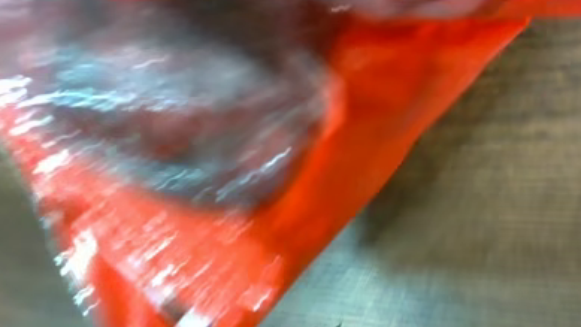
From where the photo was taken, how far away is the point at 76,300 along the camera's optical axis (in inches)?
6.81

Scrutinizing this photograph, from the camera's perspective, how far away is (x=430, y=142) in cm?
8.5

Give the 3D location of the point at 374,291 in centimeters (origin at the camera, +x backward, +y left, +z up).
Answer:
(-10.5, -1.8, -2.8)

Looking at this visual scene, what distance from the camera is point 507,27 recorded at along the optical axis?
0.227 ft

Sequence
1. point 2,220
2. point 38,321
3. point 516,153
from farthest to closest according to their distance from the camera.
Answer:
point 38,321, point 2,220, point 516,153

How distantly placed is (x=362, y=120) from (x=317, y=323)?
0.06 m

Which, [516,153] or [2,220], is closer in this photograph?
[516,153]

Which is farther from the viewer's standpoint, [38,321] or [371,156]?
[38,321]

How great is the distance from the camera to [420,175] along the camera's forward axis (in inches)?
3.47

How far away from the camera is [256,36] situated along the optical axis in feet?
0.27

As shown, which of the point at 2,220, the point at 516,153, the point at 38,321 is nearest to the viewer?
the point at 516,153

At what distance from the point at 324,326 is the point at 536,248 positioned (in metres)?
0.06

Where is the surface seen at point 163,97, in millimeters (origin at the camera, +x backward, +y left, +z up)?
(-91, 24, 12)

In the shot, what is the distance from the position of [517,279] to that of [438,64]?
0.144 feet

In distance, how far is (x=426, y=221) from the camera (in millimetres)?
92

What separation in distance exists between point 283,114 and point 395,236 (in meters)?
0.04

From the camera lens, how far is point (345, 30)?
7.6 centimetres

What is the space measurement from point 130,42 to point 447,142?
0.06m

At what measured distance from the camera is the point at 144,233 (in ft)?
0.32

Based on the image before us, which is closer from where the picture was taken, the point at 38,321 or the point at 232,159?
the point at 232,159

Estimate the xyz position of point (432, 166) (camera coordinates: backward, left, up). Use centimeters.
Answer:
(-8.6, -2.6, -0.1)

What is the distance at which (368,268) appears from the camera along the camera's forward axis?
0.10 meters
